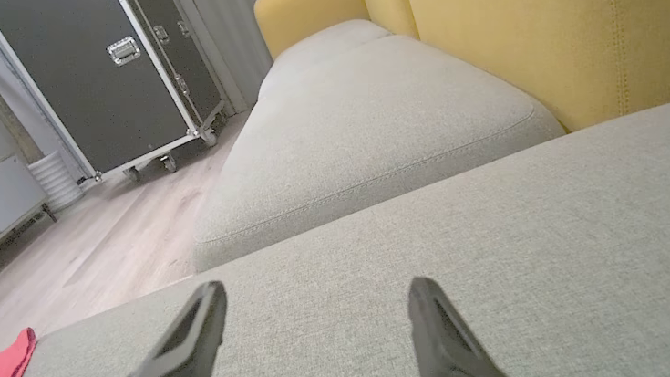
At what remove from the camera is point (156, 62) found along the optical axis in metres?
2.469

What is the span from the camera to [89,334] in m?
0.417

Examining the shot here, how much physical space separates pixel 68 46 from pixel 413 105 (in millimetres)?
2336

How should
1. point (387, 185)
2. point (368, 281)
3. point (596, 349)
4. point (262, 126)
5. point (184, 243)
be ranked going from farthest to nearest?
point (184, 243), point (262, 126), point (387, 185), point (368, 281), point (596, 349)

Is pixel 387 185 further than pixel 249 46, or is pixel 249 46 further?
pixel 249 46

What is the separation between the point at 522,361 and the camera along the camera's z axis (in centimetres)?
21.2

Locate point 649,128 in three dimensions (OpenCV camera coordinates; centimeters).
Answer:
(26.6, -5.0, 40.1)

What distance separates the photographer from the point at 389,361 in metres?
0.238

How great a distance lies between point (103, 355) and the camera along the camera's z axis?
0.360m

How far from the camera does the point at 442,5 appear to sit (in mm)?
1125

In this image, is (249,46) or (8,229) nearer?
(8,229)

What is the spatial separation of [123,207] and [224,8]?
174.8cm

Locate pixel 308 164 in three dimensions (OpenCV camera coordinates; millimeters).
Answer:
(-40, -34, 684)

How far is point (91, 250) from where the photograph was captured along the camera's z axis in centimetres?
197.1

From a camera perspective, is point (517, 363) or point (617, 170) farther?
point (617, 170)

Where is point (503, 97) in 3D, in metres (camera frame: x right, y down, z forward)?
(0.237, -0.125, 0.672)

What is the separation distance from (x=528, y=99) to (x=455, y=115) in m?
0.097

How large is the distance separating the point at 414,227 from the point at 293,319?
0.129 meters

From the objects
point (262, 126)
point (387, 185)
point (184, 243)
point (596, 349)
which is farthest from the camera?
point (184, 243)

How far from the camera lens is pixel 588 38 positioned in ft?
1.830

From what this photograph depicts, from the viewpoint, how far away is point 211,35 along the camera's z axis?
3484 mm

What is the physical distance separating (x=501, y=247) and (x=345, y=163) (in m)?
0.372

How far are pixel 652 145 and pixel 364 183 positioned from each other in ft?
1.093
